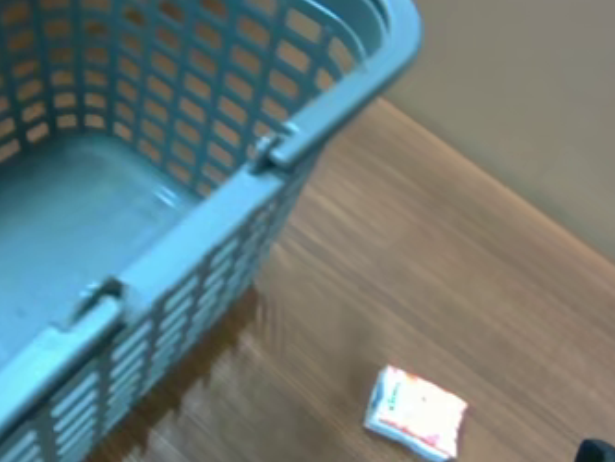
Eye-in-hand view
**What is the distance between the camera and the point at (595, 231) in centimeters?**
69.2cm

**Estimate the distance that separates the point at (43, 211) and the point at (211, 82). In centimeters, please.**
18.3cm

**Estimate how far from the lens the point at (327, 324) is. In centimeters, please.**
53.7cm

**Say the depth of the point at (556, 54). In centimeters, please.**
62.0cm

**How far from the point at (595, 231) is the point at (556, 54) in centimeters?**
20.5cm

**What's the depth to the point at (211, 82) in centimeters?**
45.6cm

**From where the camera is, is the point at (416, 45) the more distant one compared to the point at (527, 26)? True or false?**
false

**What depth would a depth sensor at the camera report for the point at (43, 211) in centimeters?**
49.6cm

